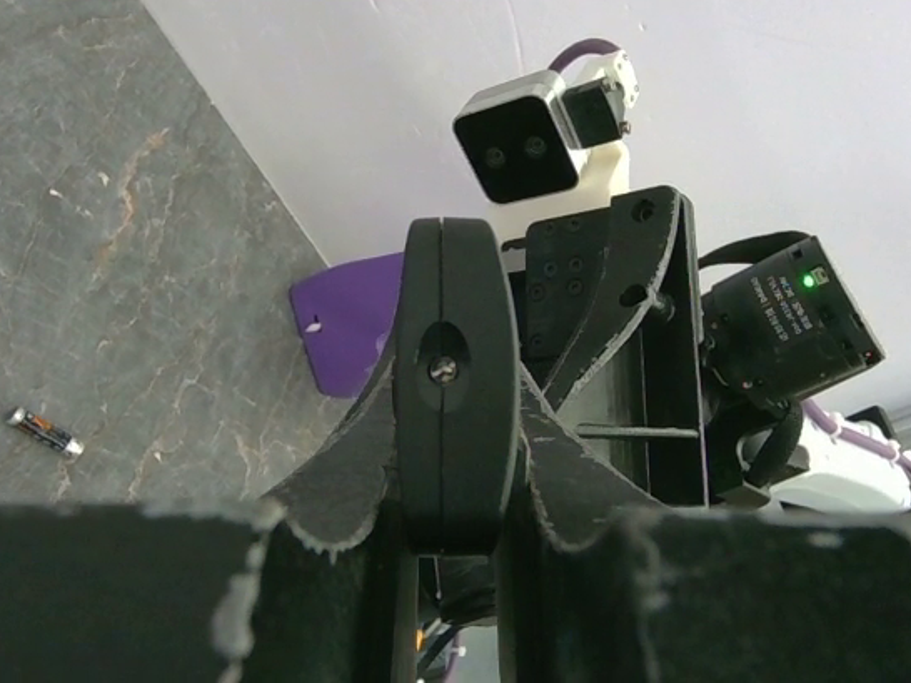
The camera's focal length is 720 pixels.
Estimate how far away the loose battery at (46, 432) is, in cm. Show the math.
Physical size ≈ 4.3 cm
Opposite edges: (10, 412), (81, 452)
Apparent size = √((81 − 10)² + (452 − 412)²) = 81 px
Distance = focal length × physical size ÷ apparent size = 720 × 4.3 ÷ 81 = 38.2 cm
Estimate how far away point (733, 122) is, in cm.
66.4
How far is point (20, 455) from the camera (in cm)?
37.9
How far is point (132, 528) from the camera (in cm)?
3.5
